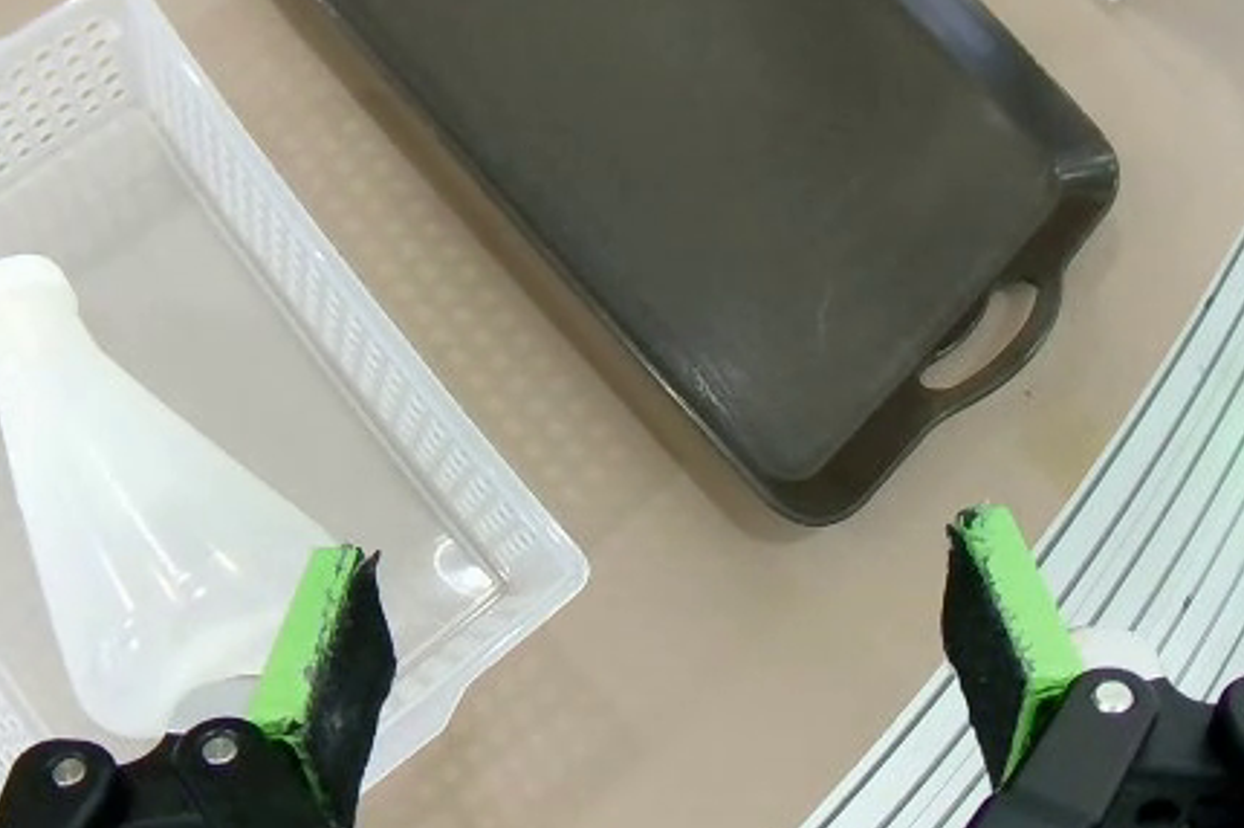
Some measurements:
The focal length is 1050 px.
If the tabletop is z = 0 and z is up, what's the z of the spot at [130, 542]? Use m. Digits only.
0.075
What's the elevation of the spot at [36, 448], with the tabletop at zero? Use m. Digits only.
0.063
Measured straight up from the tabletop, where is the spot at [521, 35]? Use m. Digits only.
0.000
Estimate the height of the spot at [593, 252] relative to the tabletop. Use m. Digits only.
0.000
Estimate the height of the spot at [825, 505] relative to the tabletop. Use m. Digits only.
0.025
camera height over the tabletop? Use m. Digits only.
0.414
